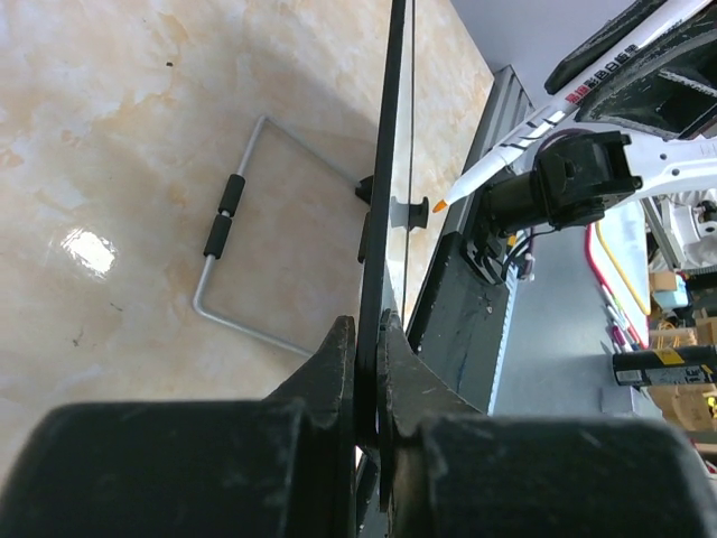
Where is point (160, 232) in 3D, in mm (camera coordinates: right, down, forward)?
(-113, -21, 243)

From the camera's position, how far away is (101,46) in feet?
0.788

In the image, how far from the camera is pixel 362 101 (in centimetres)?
40.2

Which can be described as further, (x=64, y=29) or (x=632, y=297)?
(x=632, y=297)

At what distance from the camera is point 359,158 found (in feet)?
1.252

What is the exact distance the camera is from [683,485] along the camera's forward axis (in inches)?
1.25

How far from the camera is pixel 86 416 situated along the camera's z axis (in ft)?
0.113

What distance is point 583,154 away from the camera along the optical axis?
17.20 inches

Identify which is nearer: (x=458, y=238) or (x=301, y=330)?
(x=301, y=330)

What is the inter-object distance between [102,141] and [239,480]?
0.829 feet

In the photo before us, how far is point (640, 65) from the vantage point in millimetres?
160

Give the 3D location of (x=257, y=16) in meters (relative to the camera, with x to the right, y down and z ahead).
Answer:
(-0.081, -0.192, 0.329)

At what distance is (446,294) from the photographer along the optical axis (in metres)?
0.434

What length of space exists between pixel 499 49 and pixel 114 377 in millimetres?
710

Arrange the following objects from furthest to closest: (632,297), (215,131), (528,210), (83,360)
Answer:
(632,297)
(528,210)
(215,131)
(83,360)

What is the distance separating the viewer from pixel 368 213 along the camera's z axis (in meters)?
0.371

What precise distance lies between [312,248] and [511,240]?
32.3 cm

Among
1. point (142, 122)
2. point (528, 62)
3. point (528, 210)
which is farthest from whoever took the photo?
point (528, 62)

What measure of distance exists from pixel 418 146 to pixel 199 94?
24.2 centimetres

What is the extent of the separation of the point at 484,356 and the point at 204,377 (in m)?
0.301

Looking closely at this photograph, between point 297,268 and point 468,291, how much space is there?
0.222m

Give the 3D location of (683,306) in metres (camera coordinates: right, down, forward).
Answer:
(2.879, 0.331, 3.897)

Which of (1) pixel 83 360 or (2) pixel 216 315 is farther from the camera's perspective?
(2) pixel 216 315
